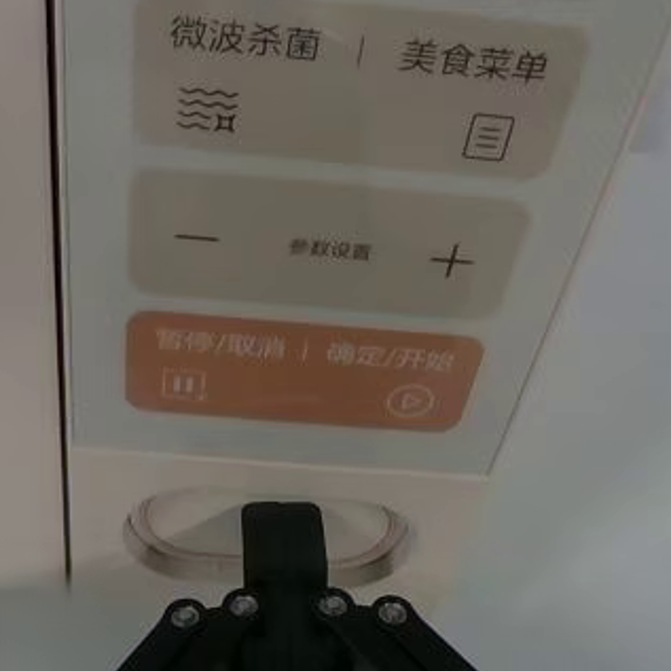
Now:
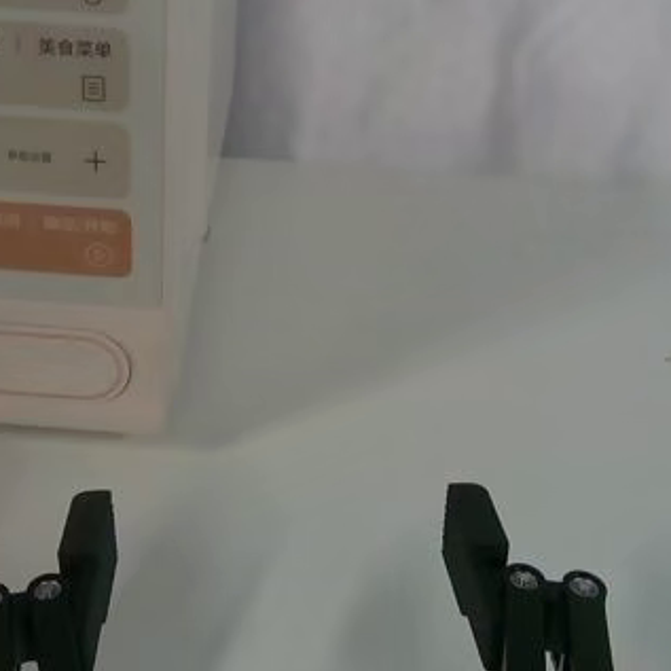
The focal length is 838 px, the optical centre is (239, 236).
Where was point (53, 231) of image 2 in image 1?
[341, 366]
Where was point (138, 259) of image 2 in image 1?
[474, 407]
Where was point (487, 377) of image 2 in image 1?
out of view
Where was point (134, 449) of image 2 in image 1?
hidden
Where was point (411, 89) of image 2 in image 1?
hidden
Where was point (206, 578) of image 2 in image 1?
out of view
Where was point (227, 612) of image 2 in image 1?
out of view
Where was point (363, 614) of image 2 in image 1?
out of view
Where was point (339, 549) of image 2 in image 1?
out of view
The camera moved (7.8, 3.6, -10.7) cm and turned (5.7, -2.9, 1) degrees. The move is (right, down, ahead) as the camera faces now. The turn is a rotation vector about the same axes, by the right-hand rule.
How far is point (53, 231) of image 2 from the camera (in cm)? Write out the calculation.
Match in image 1: (341, 366)
Lens distortion: small
Corrected for the turn = (341, 366) rotated by (-5.7, 2.9, -1) degrees = (390, 452)
Shift in x = 390 - 53 = 337 px
Pixels from centre = 390 - 239 = 151 px
Depth = (focal length * move right - pixels from centre * move ahead) / shift = (838 * 7.8 - 151 * (-10.7)) / 337 = (6536.4 - (-1615.7)) / 337 = 8152.1 / 337 = 24.2 cm
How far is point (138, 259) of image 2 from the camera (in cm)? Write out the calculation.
Match in image 1: (474, 407)
Lens distortion: small
Corrected for the turn = (474, 407) rotated by (-5.7, 2.9, -1) degrees = (531, 495)
Shift in x = 531 - 138 = 393 px
Pixels from centre = 531 - 239 = 292 px
Depth = (focal length * move right - pixels from centre * move ahead) / shift = (838 * 7.8 - 292 * (-10.7)) / 393 = (6536.4 - (-3124.4)) / 393 = 9660.8 / 393 = 24.6 cm
